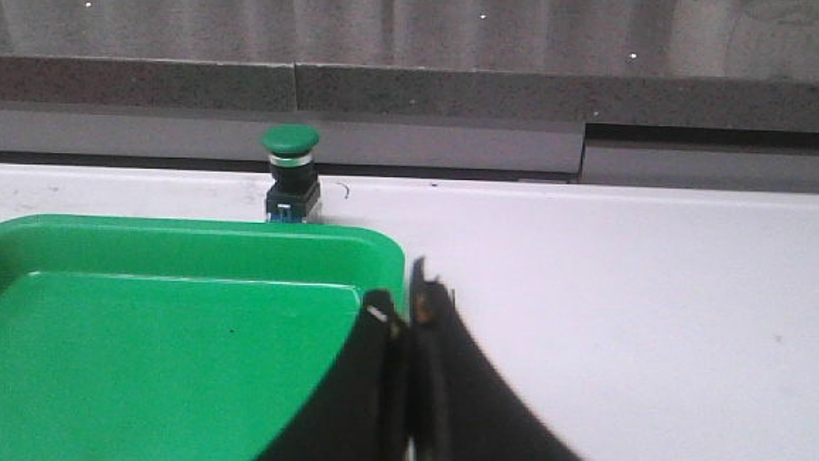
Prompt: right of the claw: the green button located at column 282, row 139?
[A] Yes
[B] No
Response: B

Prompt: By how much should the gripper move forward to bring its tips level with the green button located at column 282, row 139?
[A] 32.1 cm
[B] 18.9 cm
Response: A

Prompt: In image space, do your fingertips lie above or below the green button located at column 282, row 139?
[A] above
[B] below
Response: B

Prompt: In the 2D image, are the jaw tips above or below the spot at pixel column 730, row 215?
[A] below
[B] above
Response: A

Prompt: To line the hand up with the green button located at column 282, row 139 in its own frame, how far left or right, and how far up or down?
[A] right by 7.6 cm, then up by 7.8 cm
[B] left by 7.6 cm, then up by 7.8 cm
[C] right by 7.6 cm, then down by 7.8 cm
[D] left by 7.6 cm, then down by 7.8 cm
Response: D

